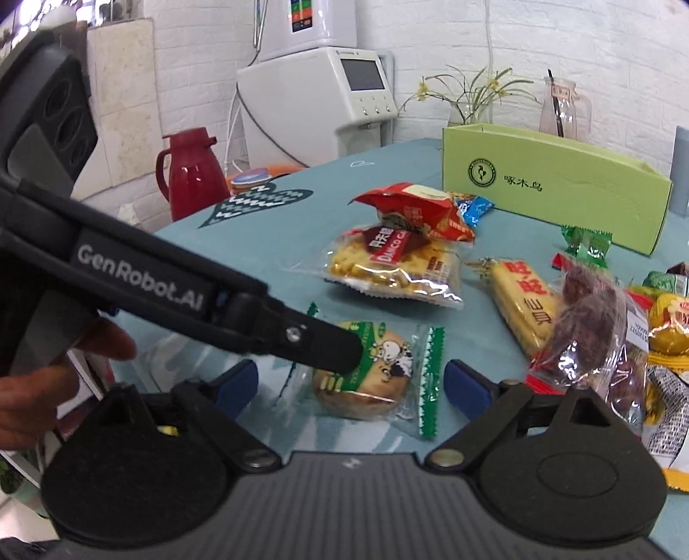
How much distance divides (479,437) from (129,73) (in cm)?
110.4

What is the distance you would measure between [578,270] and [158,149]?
42.38 inches

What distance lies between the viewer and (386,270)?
18.9 cm

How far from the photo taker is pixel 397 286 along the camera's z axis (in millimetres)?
184

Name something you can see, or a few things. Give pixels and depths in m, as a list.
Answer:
- red thermos (189, 172): 0.523 m
- white appliance (327, 94): 0.705 m

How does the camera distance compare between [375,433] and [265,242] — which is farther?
[265,242]

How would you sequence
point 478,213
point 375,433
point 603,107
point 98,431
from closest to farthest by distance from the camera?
point 98,431
point 375,433
point 478,213
point 603,107

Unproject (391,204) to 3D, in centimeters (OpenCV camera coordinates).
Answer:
(2.6, -6.1, 23.1)

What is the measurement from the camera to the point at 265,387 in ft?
0.523

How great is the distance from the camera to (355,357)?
0.126 m

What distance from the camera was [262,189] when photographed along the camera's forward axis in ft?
1.520

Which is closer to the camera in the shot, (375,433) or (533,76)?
(375,433)

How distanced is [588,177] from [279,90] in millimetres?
826

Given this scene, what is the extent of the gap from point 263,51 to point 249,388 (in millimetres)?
1025

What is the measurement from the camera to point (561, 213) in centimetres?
30.0

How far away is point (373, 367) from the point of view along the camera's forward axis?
0.475ft

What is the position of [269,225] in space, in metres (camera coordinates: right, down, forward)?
(-0.096, -0.068, 0.341)

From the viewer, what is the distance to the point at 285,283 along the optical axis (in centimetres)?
24.2
